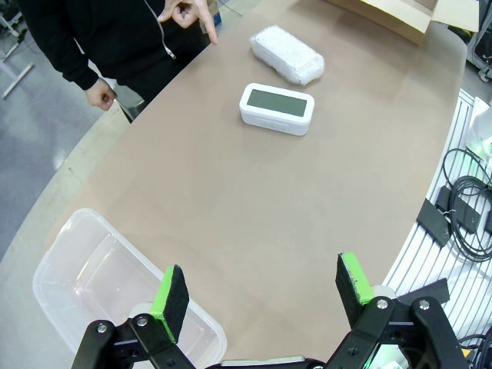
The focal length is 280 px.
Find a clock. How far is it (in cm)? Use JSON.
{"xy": [277, 109], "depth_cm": 49.5}
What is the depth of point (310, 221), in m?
0.47
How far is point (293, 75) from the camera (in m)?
0.53
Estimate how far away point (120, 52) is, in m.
0.57
